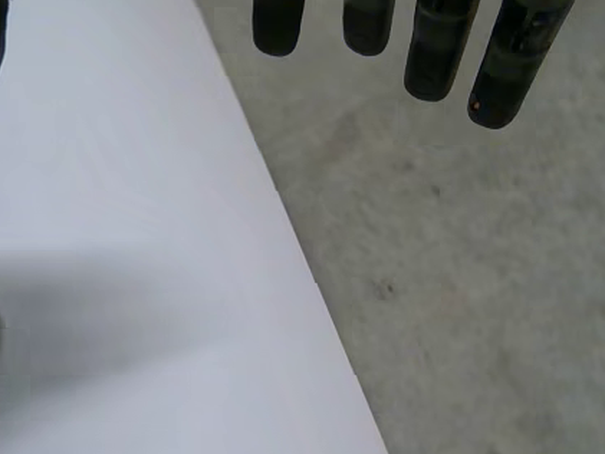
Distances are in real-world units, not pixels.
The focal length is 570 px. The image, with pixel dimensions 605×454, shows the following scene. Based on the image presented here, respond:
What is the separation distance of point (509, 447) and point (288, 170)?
38.8 centimetres

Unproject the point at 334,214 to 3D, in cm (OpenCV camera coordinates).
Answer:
(3.6, -1.4, 66.7)

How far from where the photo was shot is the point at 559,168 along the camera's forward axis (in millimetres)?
571

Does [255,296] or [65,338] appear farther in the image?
[255,296]

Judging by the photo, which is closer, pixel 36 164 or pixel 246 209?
pixel 36 164

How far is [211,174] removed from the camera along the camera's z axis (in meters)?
0.560

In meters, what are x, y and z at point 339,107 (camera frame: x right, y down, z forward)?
(0.042, -0.138, 0.665)

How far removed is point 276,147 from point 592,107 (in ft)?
1.098

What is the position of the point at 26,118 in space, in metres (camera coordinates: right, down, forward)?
(-0.183, -0.072, 0.365)

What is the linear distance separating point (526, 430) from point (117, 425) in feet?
1.427

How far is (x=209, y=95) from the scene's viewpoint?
25.28 inches

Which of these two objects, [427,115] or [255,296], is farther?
[427,115]

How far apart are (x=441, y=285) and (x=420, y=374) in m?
0.101

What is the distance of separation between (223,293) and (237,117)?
284mm

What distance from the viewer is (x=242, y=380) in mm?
446

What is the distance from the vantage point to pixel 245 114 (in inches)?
28.13

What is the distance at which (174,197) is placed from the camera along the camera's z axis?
0.480 m

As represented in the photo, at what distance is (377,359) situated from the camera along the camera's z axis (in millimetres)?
645

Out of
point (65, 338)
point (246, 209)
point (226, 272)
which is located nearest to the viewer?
point (65, 338)

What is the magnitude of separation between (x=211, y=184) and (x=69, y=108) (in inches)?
6.76

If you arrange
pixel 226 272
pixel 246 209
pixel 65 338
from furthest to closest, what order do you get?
1. pixel 246 209
2. pixel 226 272
3. pixel 65 338

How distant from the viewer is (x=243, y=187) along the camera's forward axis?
2.012 ft

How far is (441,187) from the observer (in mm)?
617
